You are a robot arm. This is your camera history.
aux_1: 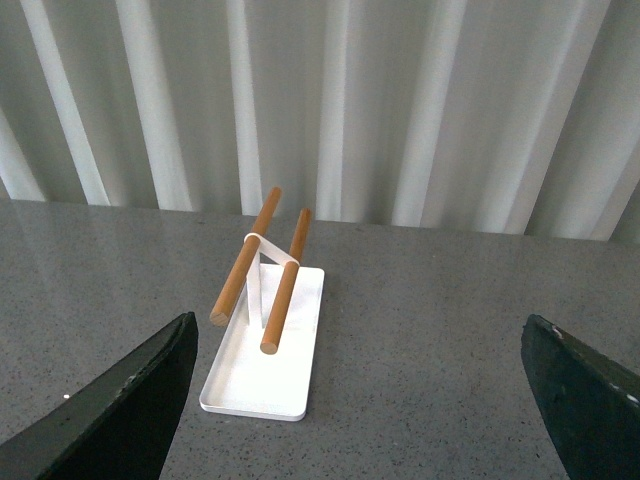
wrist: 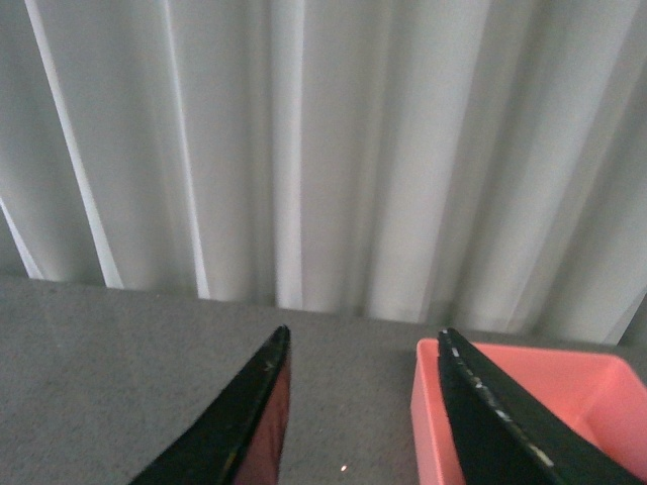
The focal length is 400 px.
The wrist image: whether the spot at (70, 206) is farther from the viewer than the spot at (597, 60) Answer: Yes
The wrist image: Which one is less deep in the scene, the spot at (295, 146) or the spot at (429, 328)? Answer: spot at (295, 146)
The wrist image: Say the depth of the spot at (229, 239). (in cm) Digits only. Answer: 65.2
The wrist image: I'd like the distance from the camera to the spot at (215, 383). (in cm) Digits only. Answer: 55.0
